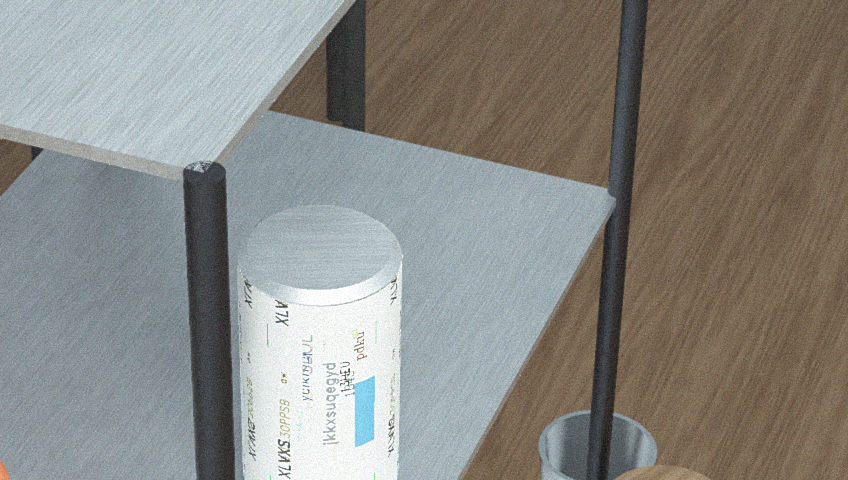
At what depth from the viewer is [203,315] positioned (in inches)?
29.03

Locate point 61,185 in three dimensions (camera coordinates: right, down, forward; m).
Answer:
(-0.180, -0.027, 1.242)

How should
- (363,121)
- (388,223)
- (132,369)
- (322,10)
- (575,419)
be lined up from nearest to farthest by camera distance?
1. (322,10)
2. (132,369)
3. (388,223)
4. (575,419)
5. (363,121)

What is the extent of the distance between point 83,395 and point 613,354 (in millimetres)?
315

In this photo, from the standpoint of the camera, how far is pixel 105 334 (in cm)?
114.7

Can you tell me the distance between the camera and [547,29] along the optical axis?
371.6 centimetres

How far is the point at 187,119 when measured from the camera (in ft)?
2.417

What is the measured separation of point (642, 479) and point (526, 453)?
5.303 feet

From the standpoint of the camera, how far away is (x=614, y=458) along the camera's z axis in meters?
1.454

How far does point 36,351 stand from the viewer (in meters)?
1.136

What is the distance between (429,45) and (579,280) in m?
0.600

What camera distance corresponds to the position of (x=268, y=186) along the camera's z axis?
4.086 feet

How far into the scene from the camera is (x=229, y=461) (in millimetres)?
773

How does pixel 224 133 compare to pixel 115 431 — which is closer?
pixel 224 133

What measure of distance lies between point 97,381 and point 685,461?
187.9cm

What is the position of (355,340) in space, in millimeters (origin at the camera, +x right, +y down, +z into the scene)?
(-27, 40, 989)

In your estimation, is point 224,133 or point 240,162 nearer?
point 224,133
